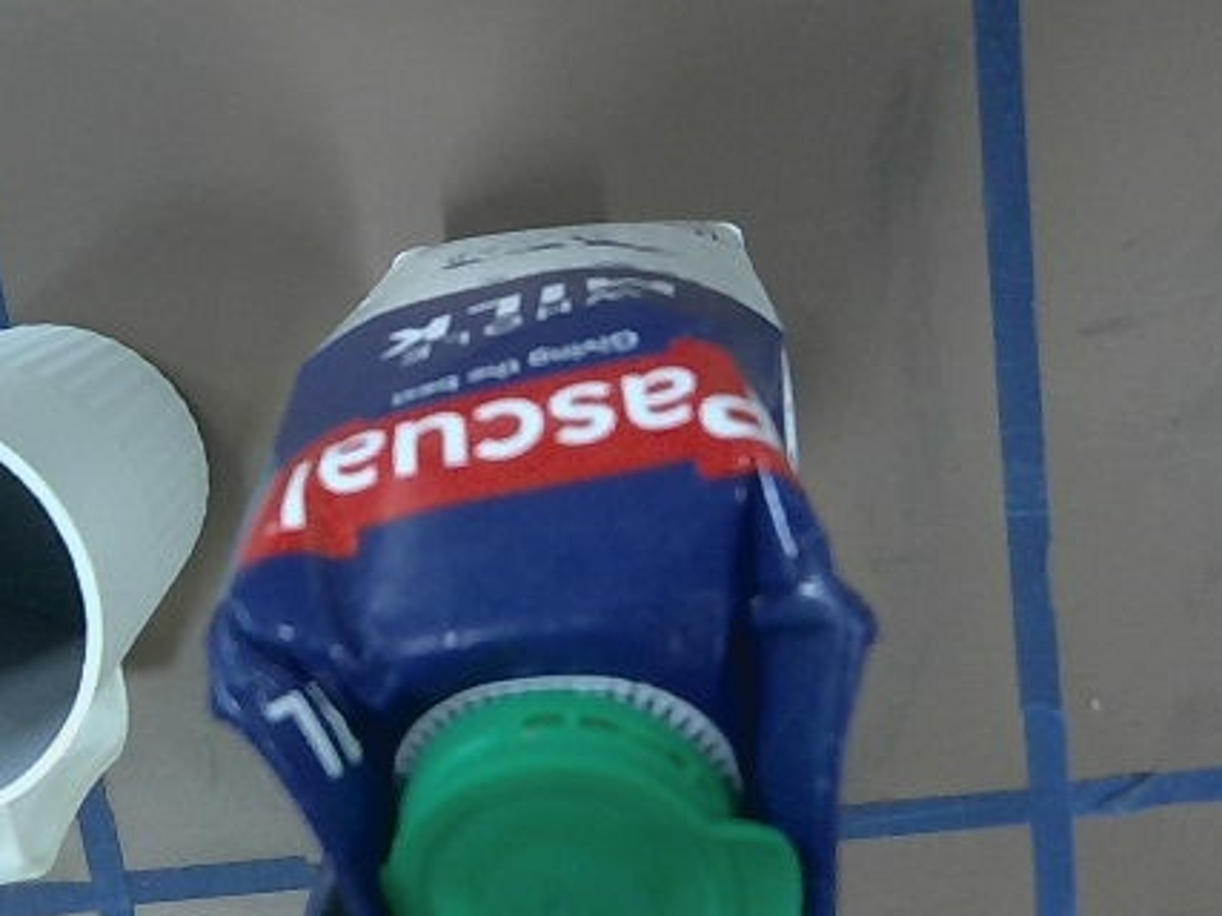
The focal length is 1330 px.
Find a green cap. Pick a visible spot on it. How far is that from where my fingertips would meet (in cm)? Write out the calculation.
Where the fingertips would meet: at (538, 868), depth ≈ 16.0 cm
Green cap: at (585, 897), depth ≈ 11.4 cm
Forward = object depth − fingertip depth = 11.4 − 16.0 = -4.6 cm
Right of the fingertips ≈ 0.1 cm
Down from the fingertips ≈ -1.4 cm
Total distance = √(forward² + right² + down²) = √((-4.6)² + 0.1² + (-1.4)²) = 4.8 cm
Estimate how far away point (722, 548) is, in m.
0.130
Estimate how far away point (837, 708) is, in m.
0.124
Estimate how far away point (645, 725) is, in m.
0.119
